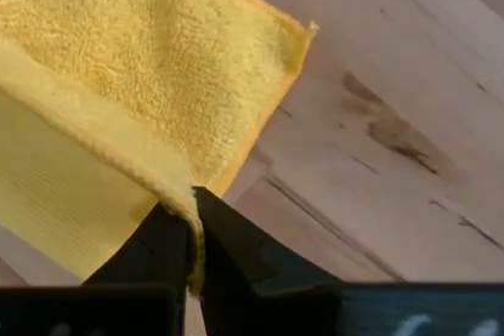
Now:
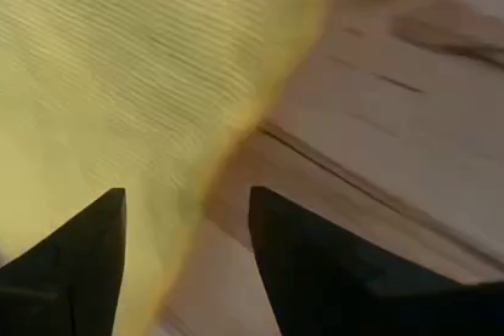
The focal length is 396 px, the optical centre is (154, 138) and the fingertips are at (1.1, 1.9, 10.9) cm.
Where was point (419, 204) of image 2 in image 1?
[363, 241]
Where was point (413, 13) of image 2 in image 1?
[379, 123]
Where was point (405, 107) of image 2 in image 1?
[365, 180]
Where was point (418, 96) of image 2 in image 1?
[374, 175]
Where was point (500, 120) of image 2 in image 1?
[418, 196]
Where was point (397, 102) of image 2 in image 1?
[361, 176]
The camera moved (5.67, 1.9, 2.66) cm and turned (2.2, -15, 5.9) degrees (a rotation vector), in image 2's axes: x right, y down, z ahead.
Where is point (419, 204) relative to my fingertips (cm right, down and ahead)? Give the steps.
Same point in image 1: (363, 241)
Lens distortion: small
Without the rotation = (363, 241) rotated by (-2.2, 15, -5.9) degrees = (538, 248)
Disparity in x = 538 - 419 = 119 px
Pixels from centre = 538 - 154 = 384 px
Depth = (focal length * move right - pixels from centre * move ahead) / disparity = (396 * 5.67 - 384 * 2.66) / 119 = (2245.32 - 1021.44) / 119 = 1223.88 / 119 = 10.3 cm
Right of the camera = (x - centre x) * depth / focal length = (419 - 154) * 10.3 / 396 = 6.9 cm
Down from the camera = (y - centre y) * depth / focal length = (204 - 138) * 10.3 / 396 = 1.7 cm
Offset = (right, down, depth) - fingertips = (6.9, 1.7, 10.3) - (1.1, 1.9, 10.9) = (5.8, -0.2, -0.6) cm
Between the fingers? no
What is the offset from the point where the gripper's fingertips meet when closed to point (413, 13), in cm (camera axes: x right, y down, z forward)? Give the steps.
Same point in image 1: (379, 123)
Lens distortion: small
Without the rotation = (379, 123) rotated by (-2.2, 15, -5.9) degrees = (541, 102)
Disparity in x = 541 - 413 = 128 px
Pixels from centre = 541 - 154 = 387 px
Depth = (focal length * move right - pixels from centre * move ahead) / disparity = (396 * 5.67 - 387 * 2.66) / 128 = (2245.32 - 1029.42) / 128 = 1215.9 / 128 = 9.5 cm
Right of the camera = (x - centre x) * depth / focal length = (413 - 154) * 9.5 / 396 = 6.2 cm
Down from the camera = (y - centre y) * depth / focal length = (13 - 138) * 9.5 / 396 = -3.0 cm
Offset = (right, down, depth) - fingertips = (6.2, -3.0, 9.5) - (1.1, 1.9, 10.9) = (5.1, -4.9, -1.4) cm
Between the fingers? no
